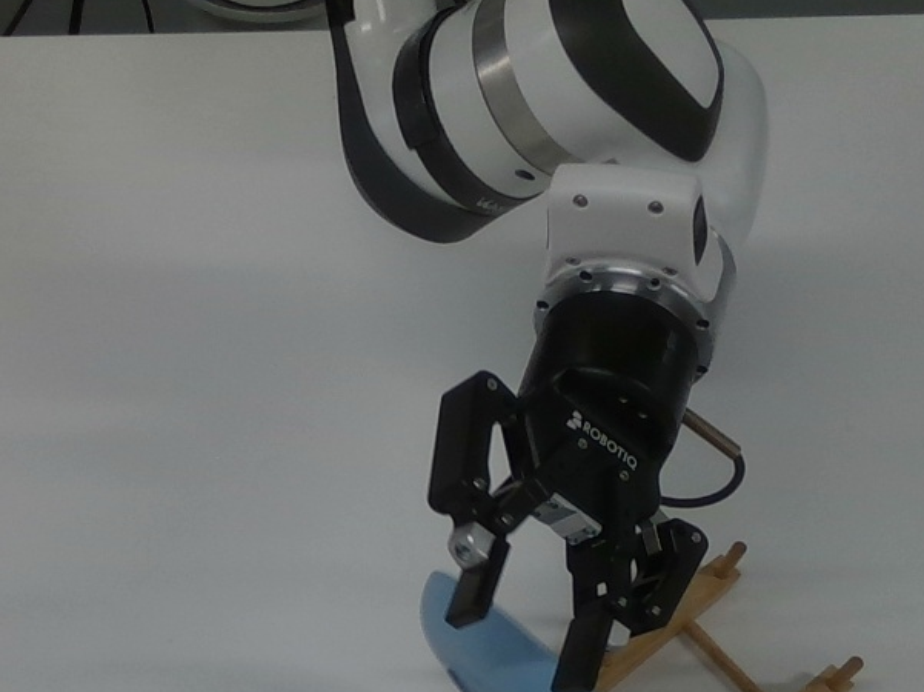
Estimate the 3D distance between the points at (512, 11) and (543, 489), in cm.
22.6
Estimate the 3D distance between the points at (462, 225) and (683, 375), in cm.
16.3
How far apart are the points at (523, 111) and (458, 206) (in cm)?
7.6
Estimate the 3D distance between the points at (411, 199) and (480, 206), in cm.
3.5
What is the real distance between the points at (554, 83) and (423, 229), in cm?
12.0
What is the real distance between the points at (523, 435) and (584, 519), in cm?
4.4
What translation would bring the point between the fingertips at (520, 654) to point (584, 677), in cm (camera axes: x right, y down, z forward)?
2.7, 1.0, 0.1
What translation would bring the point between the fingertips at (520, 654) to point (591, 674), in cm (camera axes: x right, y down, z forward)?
2.9, 0.8, 0.3
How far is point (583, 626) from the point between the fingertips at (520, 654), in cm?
3.9
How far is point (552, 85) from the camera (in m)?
0.615
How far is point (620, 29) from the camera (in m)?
0.606
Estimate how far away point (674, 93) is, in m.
0.622
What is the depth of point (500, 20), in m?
0.628
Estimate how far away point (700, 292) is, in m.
0.620
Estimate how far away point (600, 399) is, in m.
0.603
